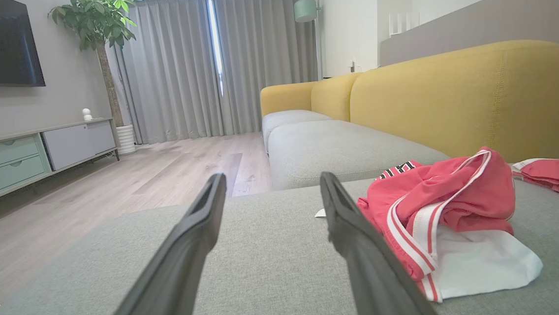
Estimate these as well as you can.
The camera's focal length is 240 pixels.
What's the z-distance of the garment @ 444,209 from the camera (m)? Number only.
0.26

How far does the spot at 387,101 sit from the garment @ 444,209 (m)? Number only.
1.11

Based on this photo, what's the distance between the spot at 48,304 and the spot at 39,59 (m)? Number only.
2.97

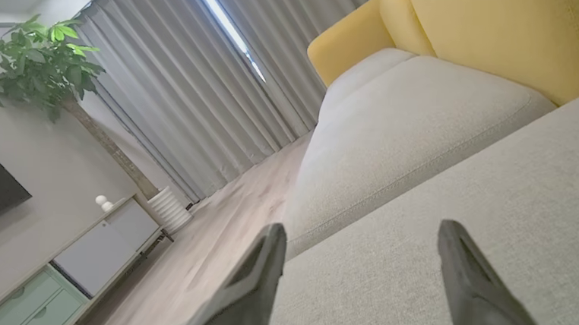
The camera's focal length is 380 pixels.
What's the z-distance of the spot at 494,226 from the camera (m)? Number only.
0.28

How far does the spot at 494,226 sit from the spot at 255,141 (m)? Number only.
3.81

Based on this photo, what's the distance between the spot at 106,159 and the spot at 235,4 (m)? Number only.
1.83

